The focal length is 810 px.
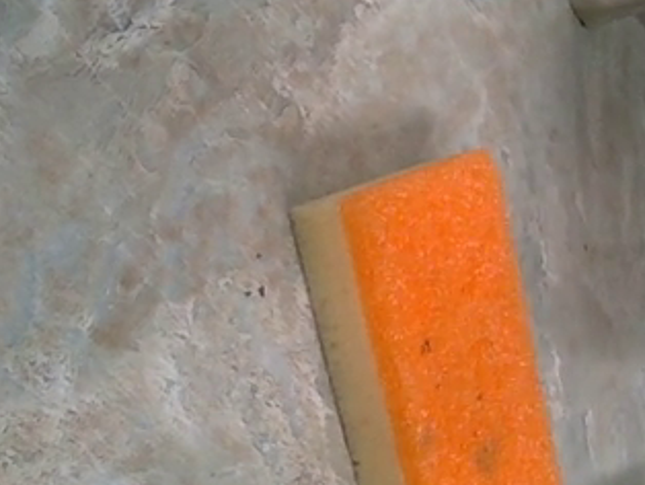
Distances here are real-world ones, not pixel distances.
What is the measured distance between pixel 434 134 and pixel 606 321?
14.4 cm

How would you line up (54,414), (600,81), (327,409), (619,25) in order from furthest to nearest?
(619,25), (600,81), (327,409), (54,414)

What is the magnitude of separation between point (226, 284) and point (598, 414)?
20.8 cm

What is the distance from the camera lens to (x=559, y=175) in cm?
30.9

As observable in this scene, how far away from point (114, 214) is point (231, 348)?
0.128ft

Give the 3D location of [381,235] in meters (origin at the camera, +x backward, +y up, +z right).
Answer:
(-0.185, 0.002, 0.014)

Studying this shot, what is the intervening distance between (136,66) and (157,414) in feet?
0.22

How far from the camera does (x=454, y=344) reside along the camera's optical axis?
0.20 m

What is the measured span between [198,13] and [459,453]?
0.12 meters

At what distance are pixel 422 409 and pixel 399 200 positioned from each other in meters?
0.05

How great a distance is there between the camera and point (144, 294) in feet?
0.53

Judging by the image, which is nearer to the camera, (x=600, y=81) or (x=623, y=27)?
(x=600, y=81)

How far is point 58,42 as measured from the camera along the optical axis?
0.498 ft

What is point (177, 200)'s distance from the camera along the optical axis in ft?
0.55

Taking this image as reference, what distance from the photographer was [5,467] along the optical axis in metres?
0.14

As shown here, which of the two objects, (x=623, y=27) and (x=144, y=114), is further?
(x=623, y=27)

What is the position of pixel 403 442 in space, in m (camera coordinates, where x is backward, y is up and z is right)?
(-0.190, -0.048, 0.020)

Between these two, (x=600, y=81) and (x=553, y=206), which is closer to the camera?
(x=553, y=206)

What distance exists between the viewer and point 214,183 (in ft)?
0.58

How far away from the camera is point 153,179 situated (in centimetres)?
16.5

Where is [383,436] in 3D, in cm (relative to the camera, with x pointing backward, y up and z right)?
(-19.3, -4.7, 1.5)

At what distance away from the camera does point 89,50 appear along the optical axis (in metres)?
0.16

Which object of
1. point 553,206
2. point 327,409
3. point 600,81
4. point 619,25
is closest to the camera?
point 327,409
